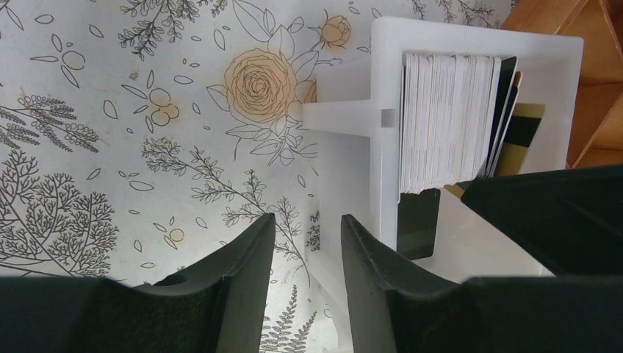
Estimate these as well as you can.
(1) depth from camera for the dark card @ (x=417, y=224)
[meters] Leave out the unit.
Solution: 0.231
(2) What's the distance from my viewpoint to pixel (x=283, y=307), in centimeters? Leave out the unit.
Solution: 20.6
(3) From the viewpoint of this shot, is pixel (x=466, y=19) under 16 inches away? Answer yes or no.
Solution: Yes.
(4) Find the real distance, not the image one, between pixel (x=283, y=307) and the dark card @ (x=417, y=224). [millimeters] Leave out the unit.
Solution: 111
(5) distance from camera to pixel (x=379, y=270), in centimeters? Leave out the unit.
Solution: 8.1
